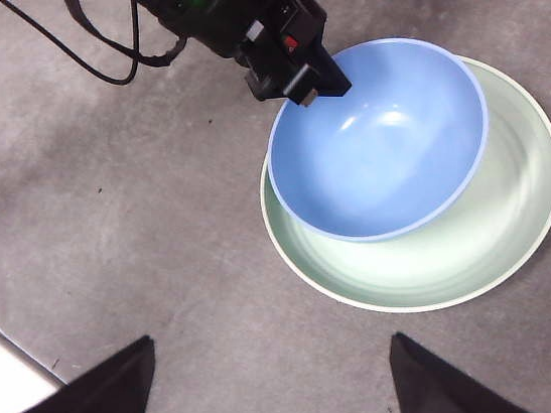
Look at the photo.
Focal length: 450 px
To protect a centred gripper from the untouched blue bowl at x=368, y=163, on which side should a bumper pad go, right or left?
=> right
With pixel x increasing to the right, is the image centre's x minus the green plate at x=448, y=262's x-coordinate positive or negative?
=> negative
